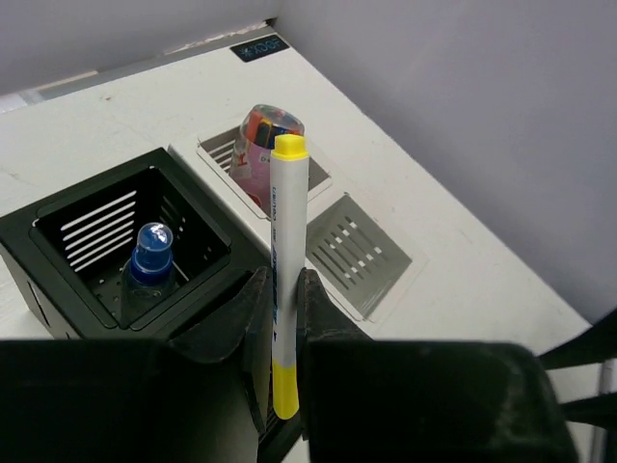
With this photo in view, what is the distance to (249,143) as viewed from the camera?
0.901ft

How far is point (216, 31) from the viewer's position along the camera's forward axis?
56.6 cm

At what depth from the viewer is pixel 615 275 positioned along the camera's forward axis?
555 mm

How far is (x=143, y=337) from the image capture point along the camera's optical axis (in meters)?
0.191

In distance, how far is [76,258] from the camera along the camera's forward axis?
257mm

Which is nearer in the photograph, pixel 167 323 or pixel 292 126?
pixel 167 323

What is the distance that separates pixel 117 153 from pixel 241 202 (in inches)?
8.12

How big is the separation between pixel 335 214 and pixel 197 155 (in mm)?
121

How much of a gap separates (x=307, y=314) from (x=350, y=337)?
0.058ft

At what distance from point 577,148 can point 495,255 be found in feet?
0.580

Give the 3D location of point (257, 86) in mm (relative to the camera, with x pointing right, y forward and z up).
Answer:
(-61, 529, 209)

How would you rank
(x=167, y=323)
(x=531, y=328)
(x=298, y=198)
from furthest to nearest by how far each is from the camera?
(x=531, y=328), (x=167, y=323), (x=298, y=198)

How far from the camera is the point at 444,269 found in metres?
0.496

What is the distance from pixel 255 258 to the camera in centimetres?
23.9

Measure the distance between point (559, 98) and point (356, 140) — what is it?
0.872ft

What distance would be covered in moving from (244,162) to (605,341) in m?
0.287

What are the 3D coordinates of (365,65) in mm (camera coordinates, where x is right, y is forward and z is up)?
(105, 610, 275)

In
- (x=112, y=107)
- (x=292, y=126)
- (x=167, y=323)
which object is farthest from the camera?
(x=112, y=107)

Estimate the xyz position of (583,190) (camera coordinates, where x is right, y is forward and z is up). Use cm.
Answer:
(39.3, 52.1, 6.2)

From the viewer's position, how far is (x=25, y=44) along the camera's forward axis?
0.367m

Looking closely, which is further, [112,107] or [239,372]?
[112,107]

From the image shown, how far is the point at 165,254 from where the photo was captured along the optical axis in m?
0.199

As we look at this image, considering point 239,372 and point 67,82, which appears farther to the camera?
point 67,82
